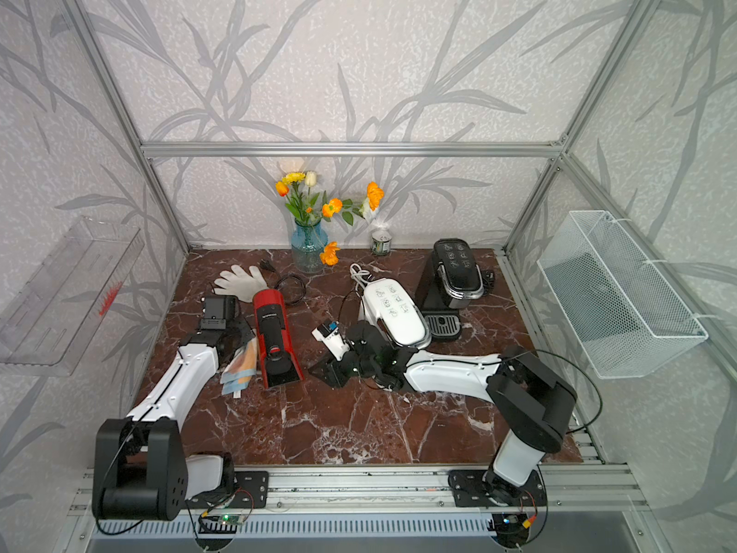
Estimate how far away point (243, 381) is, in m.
0.776
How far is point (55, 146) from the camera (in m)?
0.697
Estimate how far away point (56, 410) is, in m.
0.703
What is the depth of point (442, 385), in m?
0.587
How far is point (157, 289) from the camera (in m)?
1.098
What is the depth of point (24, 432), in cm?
63.1
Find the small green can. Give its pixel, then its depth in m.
(381, 241), 1.180 m
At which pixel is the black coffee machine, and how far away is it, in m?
(448, 280), 0.844 m
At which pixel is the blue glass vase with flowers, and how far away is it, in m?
(310, 250), 1.078 m
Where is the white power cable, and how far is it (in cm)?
(358, 273), 111.2 cm
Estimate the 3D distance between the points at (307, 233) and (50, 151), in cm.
62.4
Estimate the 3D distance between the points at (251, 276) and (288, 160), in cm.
39.7
